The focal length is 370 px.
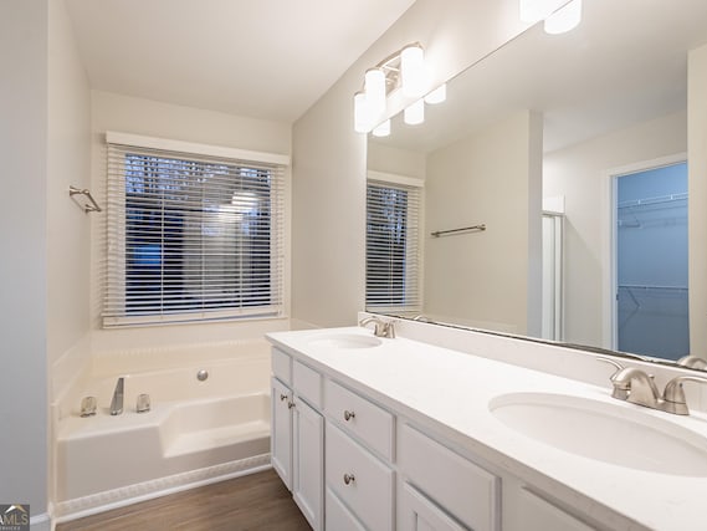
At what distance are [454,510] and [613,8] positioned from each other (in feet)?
4.50

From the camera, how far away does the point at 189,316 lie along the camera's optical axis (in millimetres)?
2927

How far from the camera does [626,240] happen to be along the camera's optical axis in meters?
1.03

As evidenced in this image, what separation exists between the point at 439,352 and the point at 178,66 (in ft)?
7.70

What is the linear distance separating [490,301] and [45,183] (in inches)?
74.0

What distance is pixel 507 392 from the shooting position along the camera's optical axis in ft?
3.23

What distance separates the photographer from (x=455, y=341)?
1557 mm

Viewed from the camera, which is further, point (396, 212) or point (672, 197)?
point (396, 212)

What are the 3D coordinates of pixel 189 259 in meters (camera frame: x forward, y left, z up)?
(2.94, 1.31, 0.05)

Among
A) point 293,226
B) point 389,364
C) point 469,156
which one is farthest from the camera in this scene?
point 293,226

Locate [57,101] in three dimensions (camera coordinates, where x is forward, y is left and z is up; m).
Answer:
(1.68, 1.36, 0.75)

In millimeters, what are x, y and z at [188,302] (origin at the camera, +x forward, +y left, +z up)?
(2945, 1327, -299)

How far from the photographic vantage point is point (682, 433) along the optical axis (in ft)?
2.48

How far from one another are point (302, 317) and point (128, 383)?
128 centimetres

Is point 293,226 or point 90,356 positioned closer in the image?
point 90,356

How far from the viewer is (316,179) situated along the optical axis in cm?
282

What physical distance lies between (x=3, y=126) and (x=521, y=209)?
6.73ft

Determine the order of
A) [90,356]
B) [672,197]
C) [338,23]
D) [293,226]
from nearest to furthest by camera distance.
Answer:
1. [672,197]
2. [338,23]
3. [90,356]
4. [293,226]

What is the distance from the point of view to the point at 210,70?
2394 millimetres

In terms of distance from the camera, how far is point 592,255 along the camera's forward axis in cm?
111

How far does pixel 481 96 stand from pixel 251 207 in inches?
86.0

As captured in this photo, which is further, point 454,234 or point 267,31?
point 267,31

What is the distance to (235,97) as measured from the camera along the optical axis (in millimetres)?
2766
